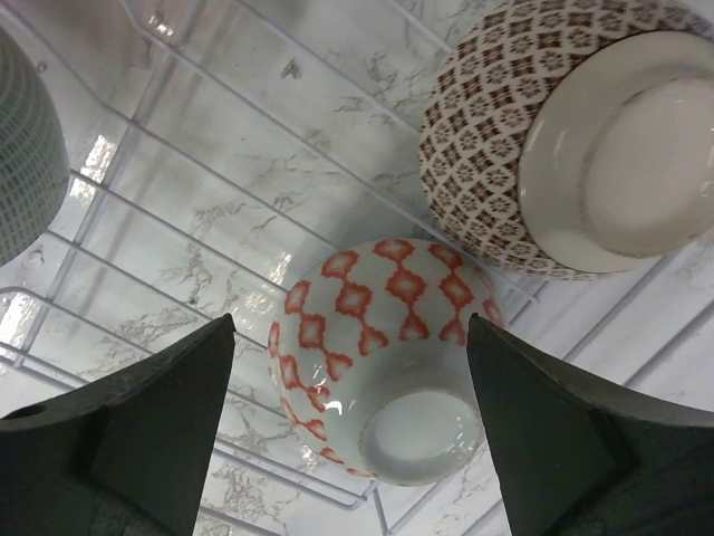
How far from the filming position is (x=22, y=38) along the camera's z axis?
17.2cm

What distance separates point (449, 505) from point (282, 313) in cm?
19.5

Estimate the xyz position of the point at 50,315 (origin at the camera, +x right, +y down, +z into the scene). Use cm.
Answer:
(-15.5, 2.4, 22.0)

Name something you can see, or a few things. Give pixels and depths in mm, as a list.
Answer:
- brown patterned bowl [558, 145]: 125 mm
- grey-green bowl [22, 168]: 127 mm
- upturned red-diamond bowl [379, 357]: 158 mm

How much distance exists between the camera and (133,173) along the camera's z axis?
19.4 cm

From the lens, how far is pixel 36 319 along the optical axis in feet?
0.72

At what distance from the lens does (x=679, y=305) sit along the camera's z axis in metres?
0.24

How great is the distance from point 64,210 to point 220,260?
0.241 ft

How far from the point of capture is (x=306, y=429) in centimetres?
17.0

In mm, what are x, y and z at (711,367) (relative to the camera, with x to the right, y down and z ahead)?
(212, 59, 257)

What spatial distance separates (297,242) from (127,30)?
11.1cm

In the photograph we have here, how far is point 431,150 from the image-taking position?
0.16 metres

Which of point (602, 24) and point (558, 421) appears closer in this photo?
point (558, 421)

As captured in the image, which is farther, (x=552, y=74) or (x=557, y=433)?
(x=552, y=74)

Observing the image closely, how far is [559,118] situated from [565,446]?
0.09 metres

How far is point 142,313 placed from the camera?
0.728 feet

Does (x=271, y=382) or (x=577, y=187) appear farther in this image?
(x=271, y=382)

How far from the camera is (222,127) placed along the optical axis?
0.621ft
